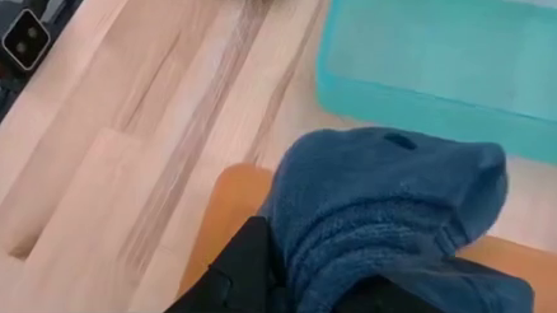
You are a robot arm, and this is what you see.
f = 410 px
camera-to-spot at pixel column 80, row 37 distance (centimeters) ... 39
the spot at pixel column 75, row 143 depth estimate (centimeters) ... 35
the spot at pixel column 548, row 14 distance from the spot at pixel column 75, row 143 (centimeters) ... 46
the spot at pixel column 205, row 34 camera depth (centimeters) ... 40
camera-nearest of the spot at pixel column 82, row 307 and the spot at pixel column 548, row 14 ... spot at pixel column 82, row 307
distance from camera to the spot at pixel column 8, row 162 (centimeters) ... 34
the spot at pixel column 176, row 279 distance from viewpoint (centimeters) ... 31
